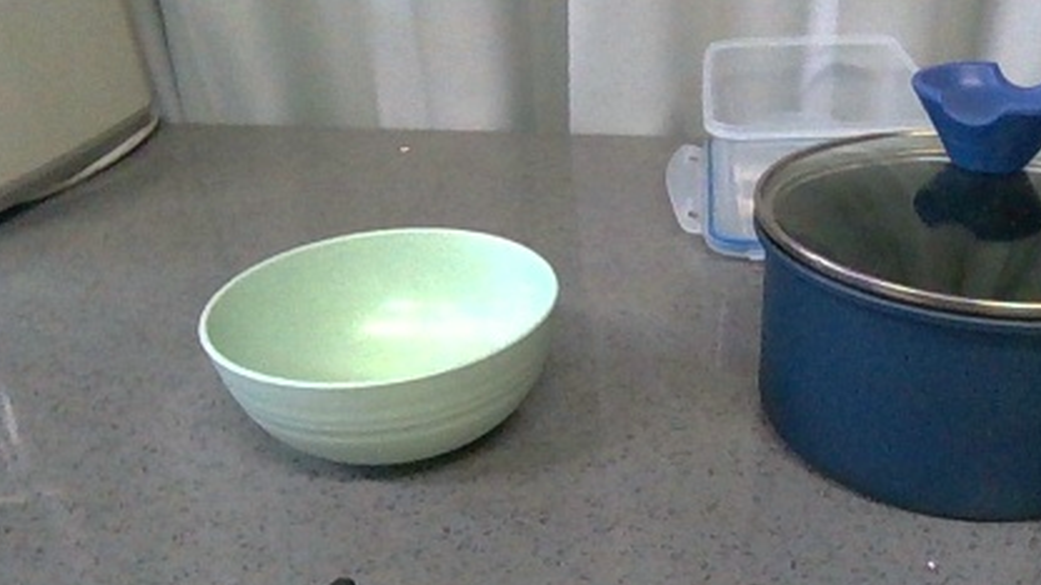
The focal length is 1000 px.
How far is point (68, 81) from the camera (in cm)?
63.7
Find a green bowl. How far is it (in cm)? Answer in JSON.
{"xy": [379, 346], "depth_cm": 42.7}
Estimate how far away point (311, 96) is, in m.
0.772
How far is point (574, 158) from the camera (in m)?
0.700
